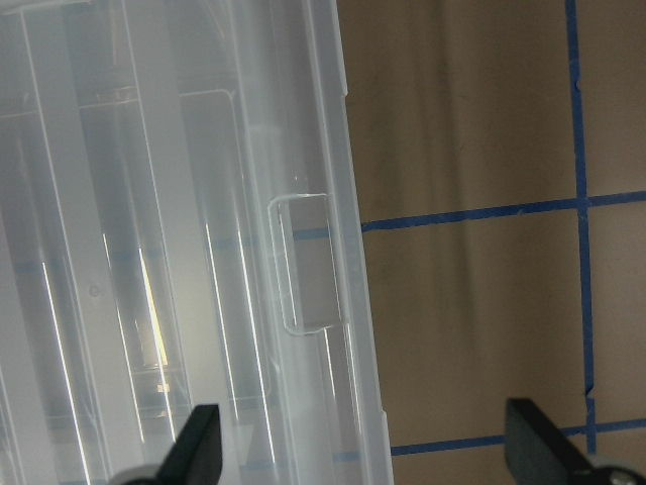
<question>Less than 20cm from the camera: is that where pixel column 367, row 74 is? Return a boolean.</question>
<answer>False</answer>
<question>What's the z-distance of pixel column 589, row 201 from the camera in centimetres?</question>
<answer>46.1cm.</answer>
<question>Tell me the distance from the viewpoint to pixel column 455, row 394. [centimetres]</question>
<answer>48.9cm.</answer>
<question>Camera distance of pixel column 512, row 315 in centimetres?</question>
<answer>47.7cm.</answer>
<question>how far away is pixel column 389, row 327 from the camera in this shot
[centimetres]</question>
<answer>48.0cm.</answer>
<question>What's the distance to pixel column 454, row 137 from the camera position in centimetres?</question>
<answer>45.4cm.</answer>
